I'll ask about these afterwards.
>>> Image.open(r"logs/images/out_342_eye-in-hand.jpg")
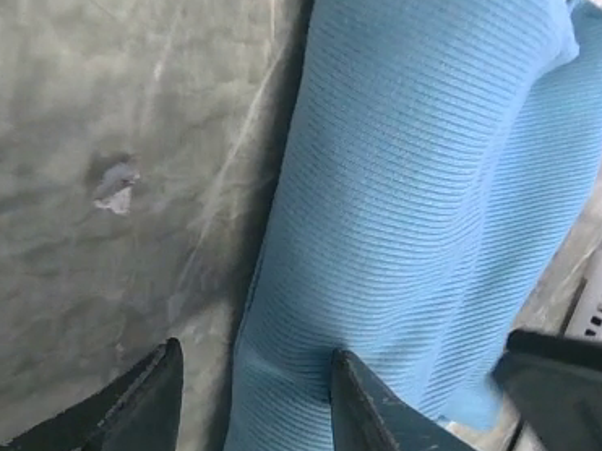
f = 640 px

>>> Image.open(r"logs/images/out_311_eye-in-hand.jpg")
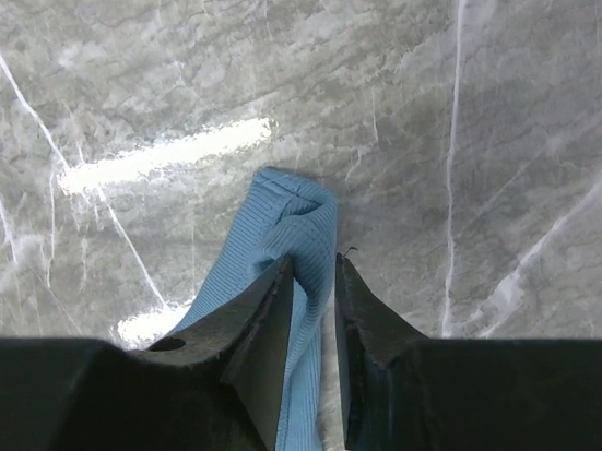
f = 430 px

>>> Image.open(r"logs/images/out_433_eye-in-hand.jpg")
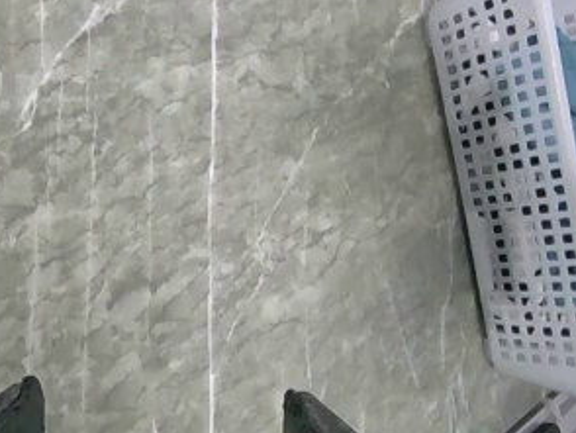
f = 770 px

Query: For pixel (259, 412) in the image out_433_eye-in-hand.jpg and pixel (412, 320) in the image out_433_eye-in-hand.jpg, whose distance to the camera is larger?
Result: Pixel (412, 320) in the image out_433_eye-in-hand.jpg.
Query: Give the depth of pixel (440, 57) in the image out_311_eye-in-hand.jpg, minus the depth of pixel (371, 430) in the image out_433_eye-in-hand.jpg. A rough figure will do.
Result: -33 cm.
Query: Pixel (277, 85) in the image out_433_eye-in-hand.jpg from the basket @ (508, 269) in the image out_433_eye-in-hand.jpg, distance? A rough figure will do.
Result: 22 cm.
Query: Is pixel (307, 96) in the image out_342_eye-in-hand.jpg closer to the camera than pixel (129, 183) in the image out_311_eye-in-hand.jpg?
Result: Yes.
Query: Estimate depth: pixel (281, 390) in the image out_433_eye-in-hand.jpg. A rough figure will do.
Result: 44 cm.
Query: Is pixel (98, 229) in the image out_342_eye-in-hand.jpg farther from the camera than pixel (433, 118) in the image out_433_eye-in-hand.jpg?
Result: No.
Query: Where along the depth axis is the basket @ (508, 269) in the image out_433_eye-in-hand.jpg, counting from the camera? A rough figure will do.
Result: 56 cm.
